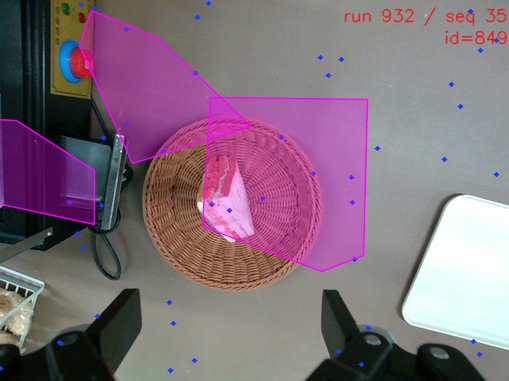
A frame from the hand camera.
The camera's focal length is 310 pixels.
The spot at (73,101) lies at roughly 0.468 m from the camera.
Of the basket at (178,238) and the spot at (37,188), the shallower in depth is the spot at (37,188).
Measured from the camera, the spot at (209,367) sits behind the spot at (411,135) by 0.118 m.
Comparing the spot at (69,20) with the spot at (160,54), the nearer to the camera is the spot at (69,20).
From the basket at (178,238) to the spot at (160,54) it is 0.312 m.
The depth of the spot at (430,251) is 0.554 m.
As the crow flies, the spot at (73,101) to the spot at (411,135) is 0.544 m.
